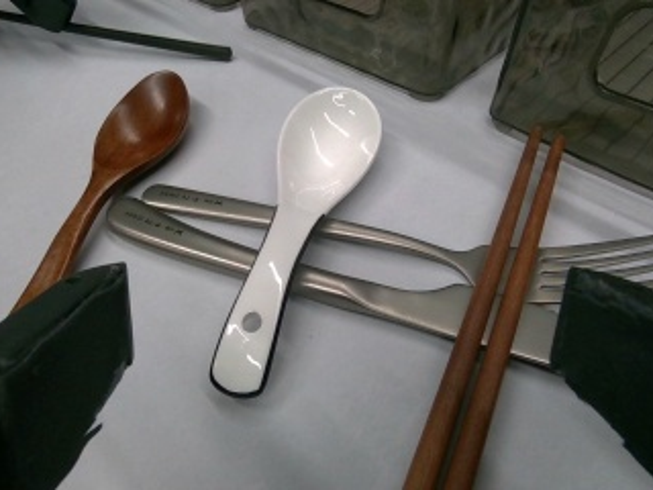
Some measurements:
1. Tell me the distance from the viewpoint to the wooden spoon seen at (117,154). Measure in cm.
Looks like 18.8 centimeters.
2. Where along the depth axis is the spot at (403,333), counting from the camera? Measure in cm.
The camera is 14.2 centimeters from the spot at (403,333).
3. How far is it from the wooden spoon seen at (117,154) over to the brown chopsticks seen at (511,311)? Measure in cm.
Around 16.6 centimeters, point to point.
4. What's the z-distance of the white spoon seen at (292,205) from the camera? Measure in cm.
Estimated at 16.1 centimeters.
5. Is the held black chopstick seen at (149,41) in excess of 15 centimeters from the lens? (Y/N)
Y
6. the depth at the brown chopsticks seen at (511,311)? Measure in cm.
Roughly 13.6 centimeters.
